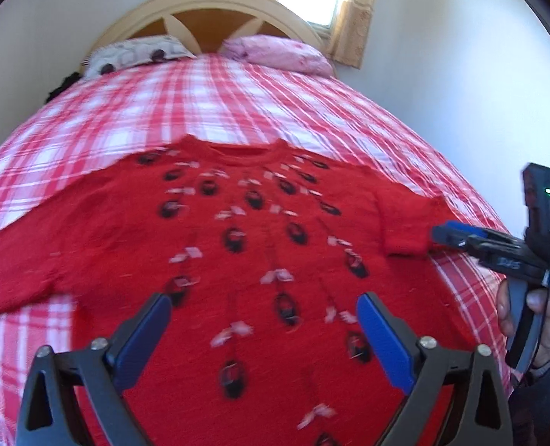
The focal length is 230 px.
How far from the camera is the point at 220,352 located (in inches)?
5.53

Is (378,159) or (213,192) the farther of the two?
(378,159)

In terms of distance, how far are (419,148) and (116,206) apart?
0.783 m

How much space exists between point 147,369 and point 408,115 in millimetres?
2194

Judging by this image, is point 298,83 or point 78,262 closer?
point 78,262

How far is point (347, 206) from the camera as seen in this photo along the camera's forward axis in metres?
0.282

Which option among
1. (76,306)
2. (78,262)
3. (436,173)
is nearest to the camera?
(76,306)

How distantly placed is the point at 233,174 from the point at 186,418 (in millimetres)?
262

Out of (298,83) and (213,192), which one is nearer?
(213,192)

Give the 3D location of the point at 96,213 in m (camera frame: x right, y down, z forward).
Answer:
(-0.190, -0.012, 0.194)

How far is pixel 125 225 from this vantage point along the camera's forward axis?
19.3cm

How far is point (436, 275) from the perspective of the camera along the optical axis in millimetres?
214

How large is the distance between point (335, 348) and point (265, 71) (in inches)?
43.17

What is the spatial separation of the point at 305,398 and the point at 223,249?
14.2 cm

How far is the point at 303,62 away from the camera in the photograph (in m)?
1.071

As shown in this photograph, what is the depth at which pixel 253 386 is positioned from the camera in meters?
0.127

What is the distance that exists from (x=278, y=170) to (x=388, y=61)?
2143 mm

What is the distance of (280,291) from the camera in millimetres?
187

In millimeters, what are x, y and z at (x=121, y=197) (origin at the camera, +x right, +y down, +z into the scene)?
(-169, -30, 215)

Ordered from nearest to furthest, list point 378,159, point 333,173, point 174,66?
point 333,173 → point 378,159 → point 174,66

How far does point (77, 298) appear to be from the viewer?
0.129m

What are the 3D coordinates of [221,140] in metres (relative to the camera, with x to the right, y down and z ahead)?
(-0.084, -0.132, 0.347)

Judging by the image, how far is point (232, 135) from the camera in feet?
1.207
